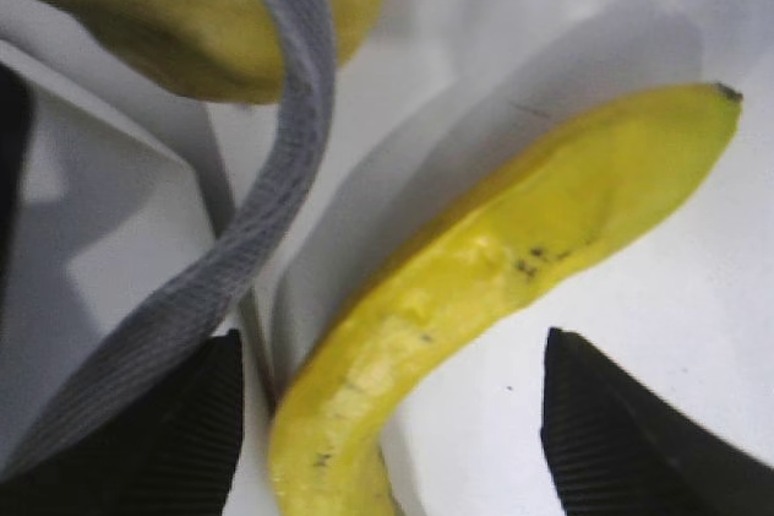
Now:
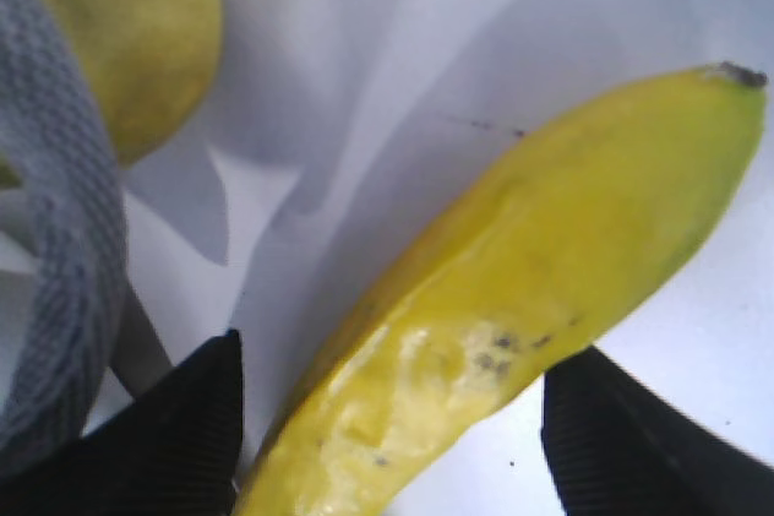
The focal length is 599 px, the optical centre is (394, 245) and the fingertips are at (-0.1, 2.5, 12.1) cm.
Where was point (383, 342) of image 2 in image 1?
[449, 244]
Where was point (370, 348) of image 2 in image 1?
[438, 248]
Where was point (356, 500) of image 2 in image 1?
[399, 370]
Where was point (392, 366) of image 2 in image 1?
[451, 263]
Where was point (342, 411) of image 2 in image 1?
[405, 295]
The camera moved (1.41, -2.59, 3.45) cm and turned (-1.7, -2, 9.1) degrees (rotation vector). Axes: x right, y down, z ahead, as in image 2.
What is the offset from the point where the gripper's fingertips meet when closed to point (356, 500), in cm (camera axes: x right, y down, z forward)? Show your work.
Match in image 1: (399, 370)
Lens distortion: small
With the camera's turn undone = (399, 370) rotated by (1.7, 2, -9.1) degrees = (438, 348)
Parallax in y = 348 − 500 = -152 px
Pixels from centre = 348 − 245 = 103 px
Depth = (focal length × move down − pixels from centre × move ahead) ÷ parallax = (599 × (-2.59) − 103 × 3.45) ÷ (-152) = (-1551.41 − 355.35) ÷ (-152) = -1906.76 ÷ (-152) = 12.5 cm
Right of the camera = (x − centre x) × depth ÷ focal length = (356 − 394) × 12.5 ÷ 599 = -0.8 cm
Down from the camera = (y − centre y) × depth ÷ focal length = (500 − 245) × 12.5 ÷ 599 = 5.3 cm
From the fingertips = (right, down, depth) − fingertips = (-0.8, 5.3, 12.5) − (-0.1, 2.5, 12.1) = (-0.7, 2.8, 0.4) cm
Between the fingers? no
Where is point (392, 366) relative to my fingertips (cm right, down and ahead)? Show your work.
Match in image 1: (451, 263)
Lens distortion: small
With the camera's turn undone = (451, 263) rotated by (1.7, 2, -9.1) degrees = (473, 234)
Parallax in y = 234 − 366 = -132 px
Pixels from centre = 234 − 245 = -11 px
Depth = (focal length × move down − pixels from centre × move ahead) ÷ parallax = (599 × (-2.59) − (-11) × 3.45) ÷ (-132) = (-1551.41 − (-37.95)) ÷ (-132) = -1513.46 ÷ (-132) = 11.5 cm
Right of the camera = (x − centre x) × depth ÷ focal length = (392 − 394) × 11.5 ÷ 599 = 0.0 cm
Down from the camera = (y − centre y) × depth ÷ focal length = (366 − 245) × 11.5 ÷ 599 = 2.3 cm
From the fingertips = (right, down, depth) − fingertips = (0.0, 2.3, 11.5) − (-0.1, 2.5, 12.1) = (0.1, -0.2, -0.6) cm
Between the fingers? yes
